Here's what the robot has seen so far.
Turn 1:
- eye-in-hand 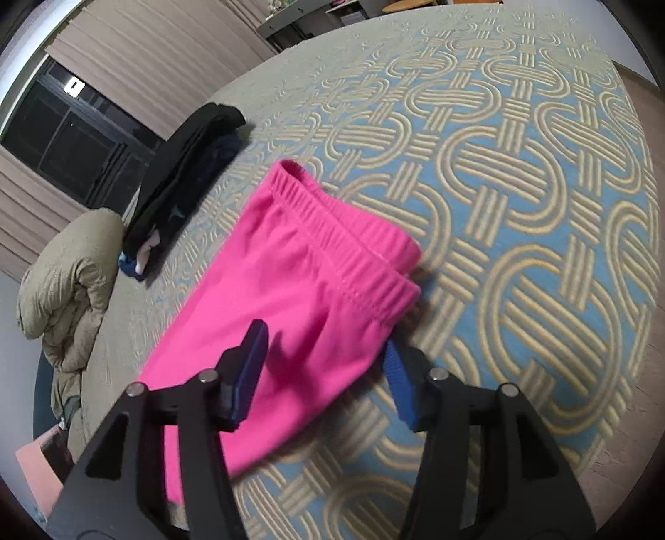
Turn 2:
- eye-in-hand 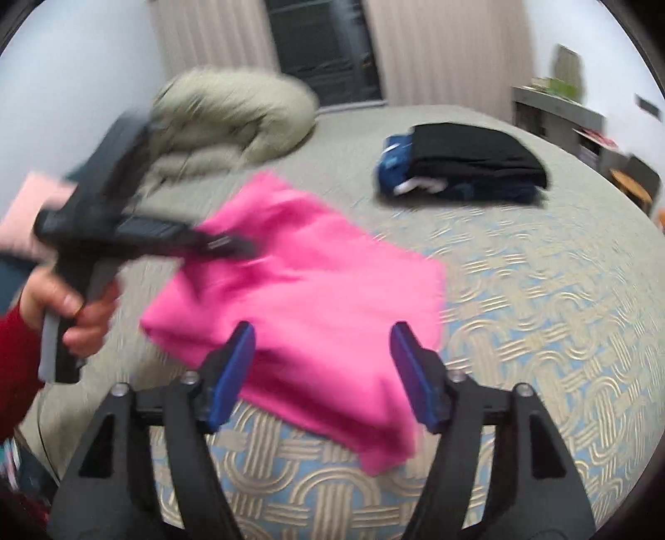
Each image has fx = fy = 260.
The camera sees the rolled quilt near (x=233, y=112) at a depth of 0.69 metres.
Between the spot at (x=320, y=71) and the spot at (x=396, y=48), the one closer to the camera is the spot at (x=396, y=48).
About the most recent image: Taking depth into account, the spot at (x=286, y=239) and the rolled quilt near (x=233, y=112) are 0.71 metres apart.
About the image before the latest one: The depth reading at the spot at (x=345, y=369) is 0.11 metres.
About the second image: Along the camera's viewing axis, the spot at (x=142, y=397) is 0.06 metres out.
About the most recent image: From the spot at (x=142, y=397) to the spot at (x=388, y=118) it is 1.24 metres.
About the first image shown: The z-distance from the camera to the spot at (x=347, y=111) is 0.23 metres.
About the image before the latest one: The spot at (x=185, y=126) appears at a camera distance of 0.40 metres.
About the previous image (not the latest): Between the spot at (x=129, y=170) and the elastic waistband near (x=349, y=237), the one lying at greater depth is the spot at (x=129, y=170).
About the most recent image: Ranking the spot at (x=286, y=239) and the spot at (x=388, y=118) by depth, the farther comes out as the spot at (x=388, y=118).
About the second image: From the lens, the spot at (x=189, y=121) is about 0.76 metres away.
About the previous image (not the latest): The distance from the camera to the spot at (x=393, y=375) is 0.09 metres.
